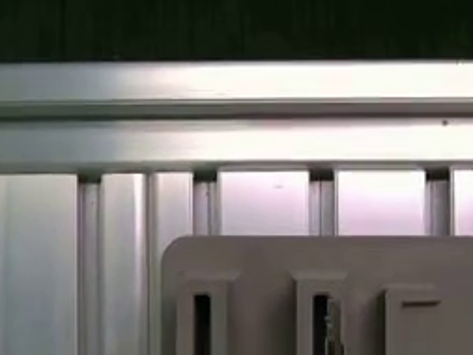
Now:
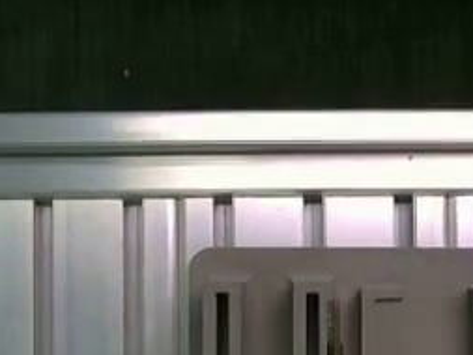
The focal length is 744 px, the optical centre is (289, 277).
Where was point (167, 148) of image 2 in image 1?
[135, 110]
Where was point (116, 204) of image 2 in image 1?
[69, 181]
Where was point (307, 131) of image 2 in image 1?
[314, 87]
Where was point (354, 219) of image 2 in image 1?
[374, 200]
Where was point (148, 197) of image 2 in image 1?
[110, 171]
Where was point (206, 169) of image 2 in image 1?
[185, 136]
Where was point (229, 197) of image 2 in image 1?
[213, 171]
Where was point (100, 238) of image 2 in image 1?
[47, 224]
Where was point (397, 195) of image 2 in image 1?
[429, 169]
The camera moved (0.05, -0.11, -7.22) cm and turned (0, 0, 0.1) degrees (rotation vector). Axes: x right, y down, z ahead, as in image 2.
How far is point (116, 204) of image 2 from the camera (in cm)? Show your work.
Same point in image 1: (69, 181)
Lens distortion: small
Corrected for the turn = (69, 181) rotated by (0, 0, -0.1) degrees = (69, 181)
Shift in x = 69 − 116 = -47 px
Pixels from centre = 69 − 289 = -220 px
Depth = (focal length × move right − pixels from centre × move ahead) / shift = (744 × 0.05 − (-220) × (-7.22)) / (-47) = (37.2 − 1588.4) / (-47) = -1551.2 / (-47) = 33.0 cm
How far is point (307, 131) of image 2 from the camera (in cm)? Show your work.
Same point in image 1: (314, 87)
Lens distortion: small
Corrected for the turn = (314, 87) rotated by (0, 0, -0.1) degrees = (314, 87)
Shift in y = 87 − 131 = -44 px
Pixels from centre = 87 − 277 = -190 px
Depth = (focal length × move down − pixels from centre × move ahead) / shift = (744 × (-0.11) − (-190) × (-7.22)) / (-44) = (-81.84 − 1371.8) / (-44) = -1453.64 / (-44) = 33.0 cm
